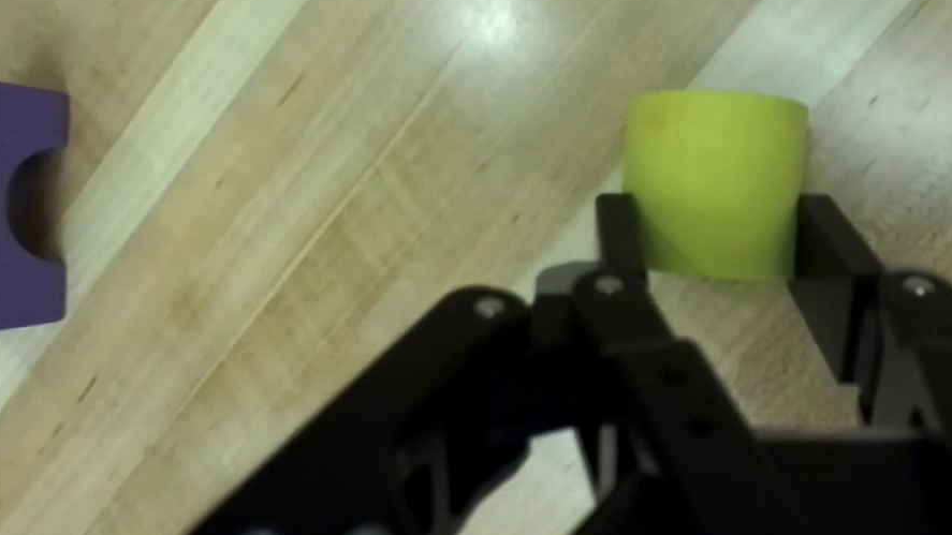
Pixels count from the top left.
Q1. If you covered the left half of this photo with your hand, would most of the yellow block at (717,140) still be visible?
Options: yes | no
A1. yes

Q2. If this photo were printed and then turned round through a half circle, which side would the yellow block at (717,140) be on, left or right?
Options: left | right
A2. left

